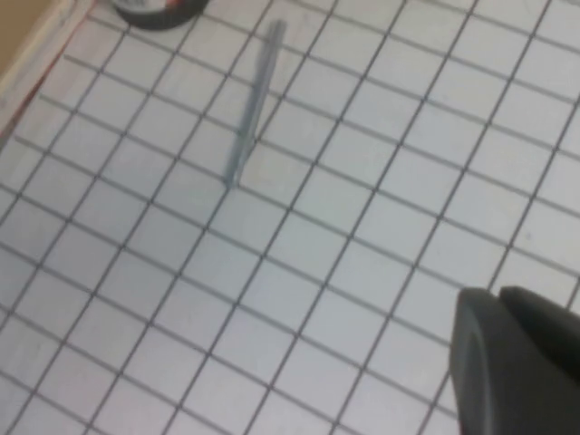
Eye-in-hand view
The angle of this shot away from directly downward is 17°.
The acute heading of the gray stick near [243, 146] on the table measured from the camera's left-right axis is 75°.
